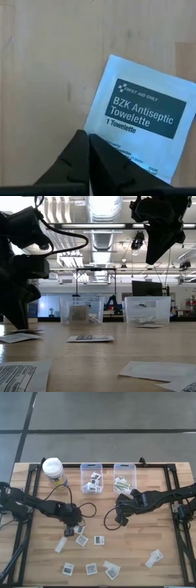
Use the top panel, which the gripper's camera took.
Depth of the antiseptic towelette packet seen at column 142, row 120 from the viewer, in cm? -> 10.1 cm
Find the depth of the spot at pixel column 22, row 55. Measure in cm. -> 9.2 cm
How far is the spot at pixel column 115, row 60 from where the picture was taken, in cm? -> 10.1 cm
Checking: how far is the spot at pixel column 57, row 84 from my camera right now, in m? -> 0.095 m
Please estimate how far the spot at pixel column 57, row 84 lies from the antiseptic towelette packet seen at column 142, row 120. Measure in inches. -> 1.7 in
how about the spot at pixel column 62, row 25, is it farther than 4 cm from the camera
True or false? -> true
